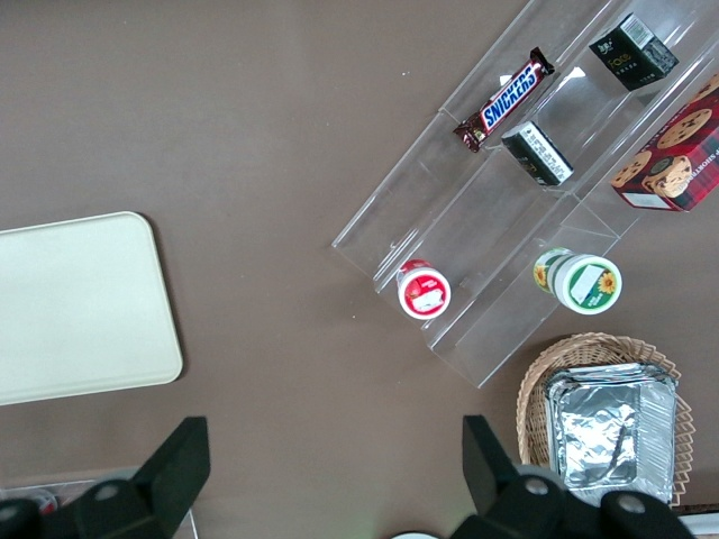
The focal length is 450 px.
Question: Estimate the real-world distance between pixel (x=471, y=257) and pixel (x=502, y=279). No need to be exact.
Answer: approx. 5 cm

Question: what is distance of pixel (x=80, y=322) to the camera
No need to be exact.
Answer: approx. 65 cm

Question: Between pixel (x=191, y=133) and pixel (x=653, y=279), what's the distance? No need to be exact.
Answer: approx. 66 cm

